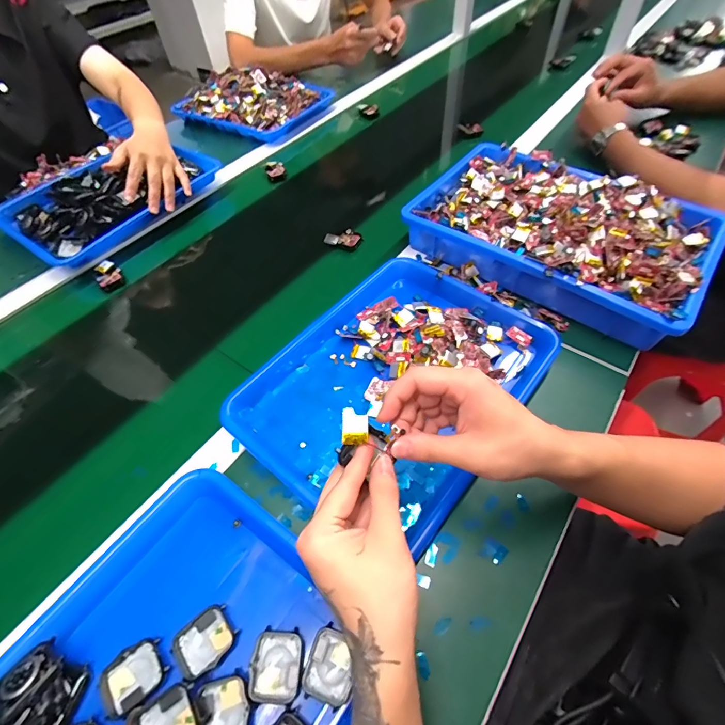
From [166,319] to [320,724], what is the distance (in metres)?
0.895

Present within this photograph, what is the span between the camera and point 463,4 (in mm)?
1071

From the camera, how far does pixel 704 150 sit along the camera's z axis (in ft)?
2.360

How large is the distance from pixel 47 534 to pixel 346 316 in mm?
845

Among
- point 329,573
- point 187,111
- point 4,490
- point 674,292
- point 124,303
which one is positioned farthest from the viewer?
point 124,303

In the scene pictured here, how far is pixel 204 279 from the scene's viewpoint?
5.254 feet

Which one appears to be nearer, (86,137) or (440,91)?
(86,137)

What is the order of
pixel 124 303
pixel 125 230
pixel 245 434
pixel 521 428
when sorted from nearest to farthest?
pixel 521 428 → pixel 245 434 → pixel 125 230 → pixel 124 303

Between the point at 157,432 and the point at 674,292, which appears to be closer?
the point at 674,292

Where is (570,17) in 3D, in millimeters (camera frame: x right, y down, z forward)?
(927, -1540, 1736)

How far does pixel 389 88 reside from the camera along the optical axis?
1063mm

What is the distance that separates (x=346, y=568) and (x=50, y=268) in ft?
2.041

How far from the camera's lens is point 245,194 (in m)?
0.732

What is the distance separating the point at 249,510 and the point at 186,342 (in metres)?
0.756

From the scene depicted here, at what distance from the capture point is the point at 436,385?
281 millimetres

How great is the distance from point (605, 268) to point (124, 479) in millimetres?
1049

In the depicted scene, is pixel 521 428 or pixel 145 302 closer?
pixel 521 428

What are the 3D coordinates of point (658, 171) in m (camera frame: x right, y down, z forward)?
(0.453, -0.293, 0.597)

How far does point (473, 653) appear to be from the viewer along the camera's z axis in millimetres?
307

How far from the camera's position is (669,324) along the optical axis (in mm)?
409

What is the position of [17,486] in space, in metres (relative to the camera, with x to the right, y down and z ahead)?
(-0.712, 0.255, 0.803)

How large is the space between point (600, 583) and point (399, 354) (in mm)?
342

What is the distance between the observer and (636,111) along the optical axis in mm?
721
